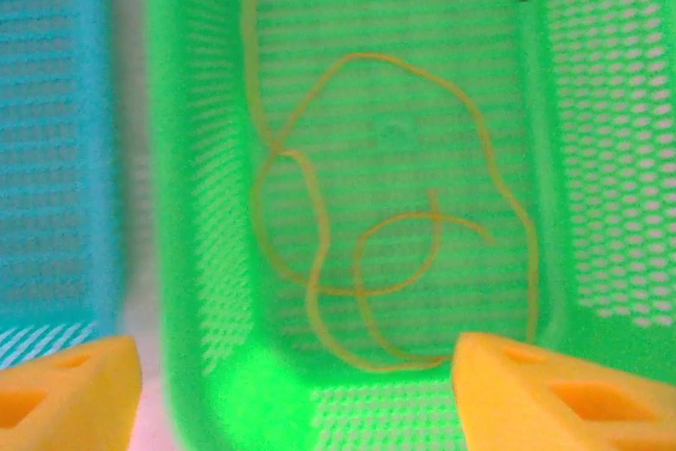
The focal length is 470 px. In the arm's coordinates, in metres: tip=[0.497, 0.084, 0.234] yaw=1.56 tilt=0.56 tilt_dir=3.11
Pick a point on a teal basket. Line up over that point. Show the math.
Teal basket: pixel (14, 247)
Spot straight below the gripper: (290, 271)
Gap right in the picture ≈ -0.180 m
Gap up in the picture ≈ 0.018 m
Picture right, in the arm's axes = (cos(yaw), sin(yaw)) = (cos(1.56), sin(1.56)) = (0.011, 1.000)
Picture up, in the arm's axes = (-sin(yaw), cos(yaw)) = (-1.000, 0.011)
Move = gap right × picture right + gap up × picture up = -0.180 × (0.011, 1.000) + 0.018 × (-1.000, 0.011) = (-0.020, -0.180) m
New position = tip + move = (0.497, 0.084) + (-0.020, -0.180) = (0.477, -0.096) m
Length of the move = √((-0.020)² + (-0.180)²) = 0.181 m
Lined up to begin with (within 0.02 m)? 0.181 ≥ 0.02, so no
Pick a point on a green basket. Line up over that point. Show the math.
Green basket: pixel (530, 0)
Spot straight below the gripper: (290, 271)
Gap right in the picture ≈ 0.160 m
Gap up in the picture ≈ 0.174 m
Picture right, in the arm's axes = (cos(yaw), sin(yaw)) = (cos(1.56), sin(1.56)) = (0.011, 1.000)
Picture up, in the arm's axes = (-sin(yaw), cos(yaw)) = (-1.000, 0.011)
Move = gap right × picture right + gap up × picture up = 0.160 × (0.011, 1.000) + 0.174 × (-1.000, 0.011) = (-0.172, 0.162) m
New position = tip + move = (0.497, 0.084) + (-0.172, 0.162) = (0.325, 0.246) m
Length of the move = √((-0.172)² + 0.162²) = 0.236 m
Lined up to begin with (within 0.02 m)? 0.236 ≥ 0.02, so no
